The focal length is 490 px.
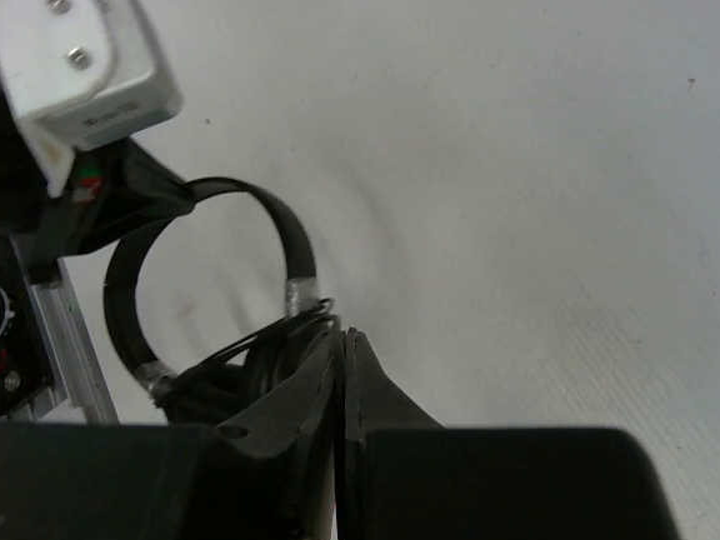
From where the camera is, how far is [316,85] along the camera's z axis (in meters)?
0.453

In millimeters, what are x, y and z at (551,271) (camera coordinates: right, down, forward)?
(136, 1, 343)

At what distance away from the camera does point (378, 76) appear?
43.3cm

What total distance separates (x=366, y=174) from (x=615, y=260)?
20.2 centimetres

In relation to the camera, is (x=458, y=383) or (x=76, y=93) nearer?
(x=76, y=93)

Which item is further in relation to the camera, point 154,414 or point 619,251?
point 154,414

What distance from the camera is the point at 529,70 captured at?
0.386 metres

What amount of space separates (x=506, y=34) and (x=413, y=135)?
11.1 cm

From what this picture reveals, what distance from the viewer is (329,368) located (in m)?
0.108

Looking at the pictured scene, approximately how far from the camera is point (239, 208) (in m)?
0.450

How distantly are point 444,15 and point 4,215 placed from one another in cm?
37.1

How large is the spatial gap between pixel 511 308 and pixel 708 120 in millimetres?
185

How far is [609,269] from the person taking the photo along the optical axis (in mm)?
331

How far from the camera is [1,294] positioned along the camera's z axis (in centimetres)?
50.2

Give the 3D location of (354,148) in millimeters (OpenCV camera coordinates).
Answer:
(-5, -104, 424)

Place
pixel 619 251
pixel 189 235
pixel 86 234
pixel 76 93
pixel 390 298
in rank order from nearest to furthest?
1. pixel 76 93
2. pixel 86 234
3. pixel 619 251
4. pixel 390 298
5. pixel 189 235

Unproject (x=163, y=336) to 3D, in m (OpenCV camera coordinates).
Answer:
(-0.179, 0.061, 0.445)

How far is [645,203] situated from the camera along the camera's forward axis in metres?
0.333

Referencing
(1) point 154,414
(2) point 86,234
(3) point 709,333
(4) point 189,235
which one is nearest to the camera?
(2) point 86,234

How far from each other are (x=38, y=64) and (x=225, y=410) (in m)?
0.174

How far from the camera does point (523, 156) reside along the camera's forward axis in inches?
14.61

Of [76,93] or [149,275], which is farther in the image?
[149,275]

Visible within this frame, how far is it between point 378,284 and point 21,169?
0.249 m
